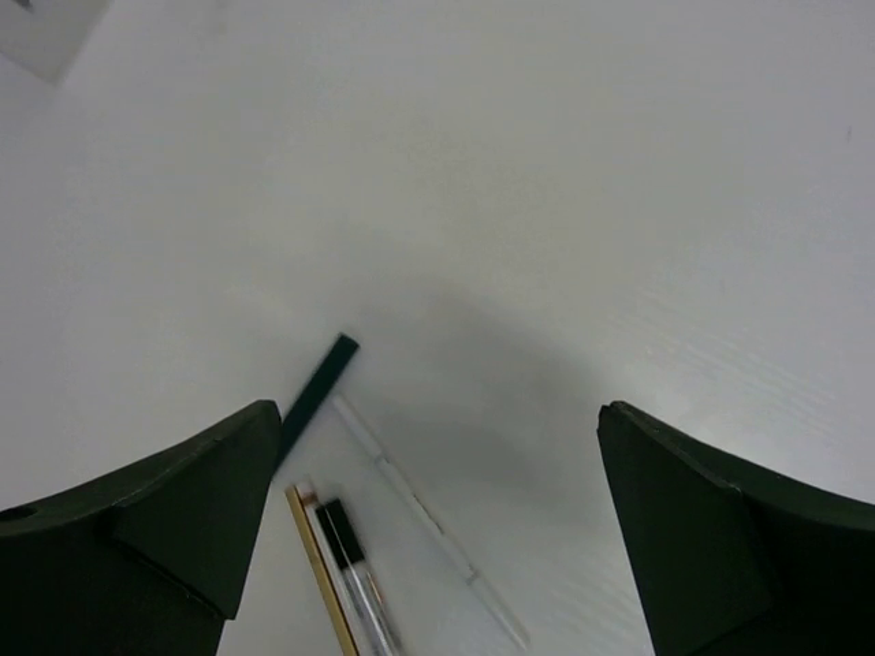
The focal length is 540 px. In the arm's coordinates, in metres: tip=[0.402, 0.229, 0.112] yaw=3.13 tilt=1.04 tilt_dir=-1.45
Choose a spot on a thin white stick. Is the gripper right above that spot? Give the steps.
Thin white stick: at (475, 581)
Where the gripper would land: (494, 418)
Offset right in the picture ≈ -0.011 m
Offset up in the picture ≈ -0.078 m
Picture right, in the arm's axes = (cos(yaw), sin(yaw)) = (cos(3.13), sin(3.13)) = (-1.000, 0.012)
Picture up, in the arm's axes = (-sin(yaw), cos(yaw)) = (-0.012, -1.000)
Move = offset right × picture right + offset up × picture up = -0.011 × (-1.000, 0.012) + (-0.078) × (-0.012, -1.000) = (0.012, 0.078) m
New position = tip + move = (0.402, 0.229) + (0.012, 0.078) = (0.414, 0.307) m
Length of the move = √(0.012² + 0.078²) = 0.079 m
Lined up (within 0.02 m)? 0.079 ≥ 0.02, so no
